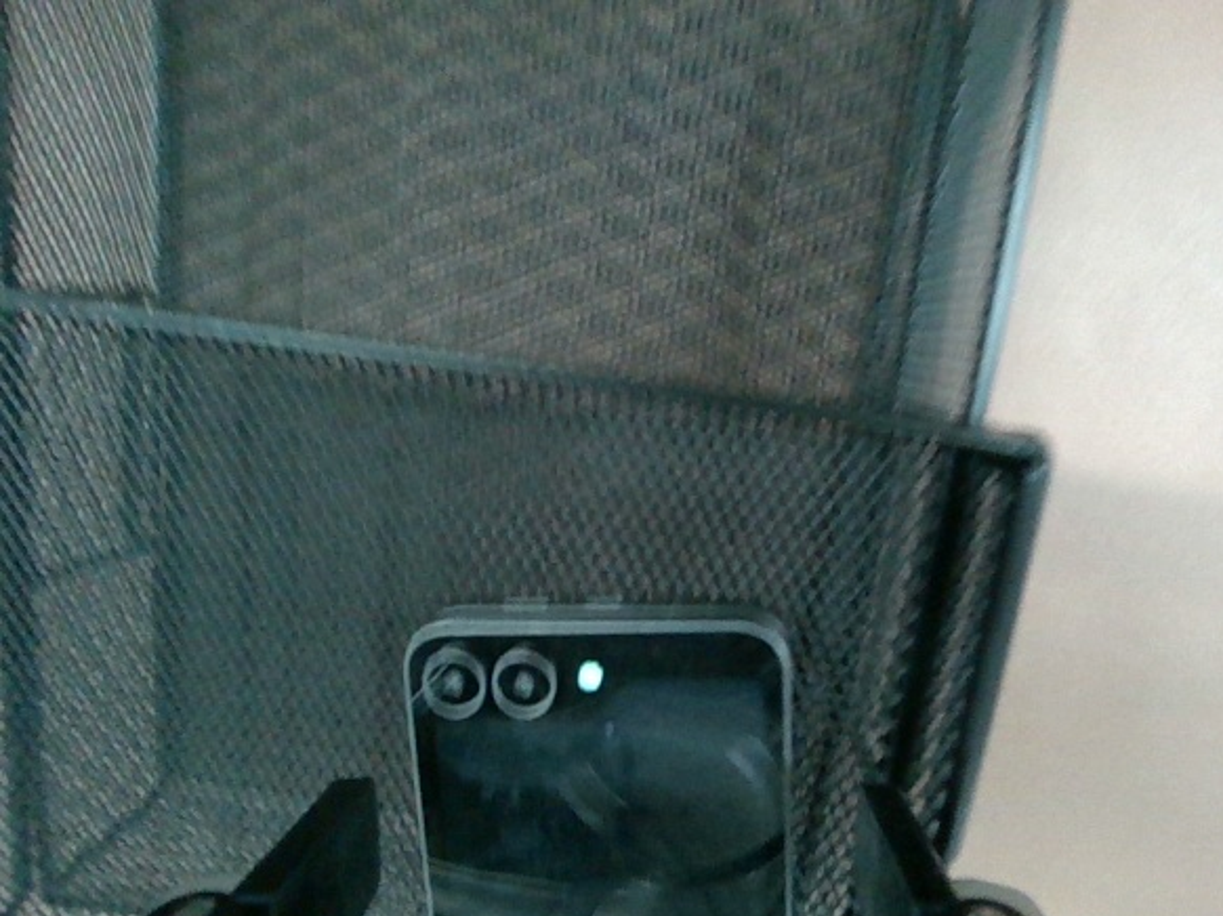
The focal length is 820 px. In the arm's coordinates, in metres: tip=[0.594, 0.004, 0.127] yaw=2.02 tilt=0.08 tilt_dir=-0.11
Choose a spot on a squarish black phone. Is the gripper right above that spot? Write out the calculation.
Squarish black phone: at (602, 809)
Where the gripper would land: (624, 803)
Gap right in the image ~ -0.004 m
Gap up in the image ~ 0.003 m
Image right, in the arm's axes = (cos(yaw), sin(yaw)) = (cos(2.02), sin(2.02)) = (-0.434, 0.901)
Image up, in the arm's axes = (-sin(yaw), cos(yaw)) = (-0.901, -0.434)
Move = gap right * image right + gap up * image up = -0.004 * (-0.434, 0.901) + 0.003 * (-0.901, -0.434) = (-0.001, -0.005) m
New position = tip + move = (0.594, 0.004) + (-0.001, -0.005) = (0.593, -0.001) m
Length of the move = sqrt((-0.001)**2 + (-0.005)**2) = 0.005 m
Lined up (within 0.02 m)? 0.005 < 0.02, so yes
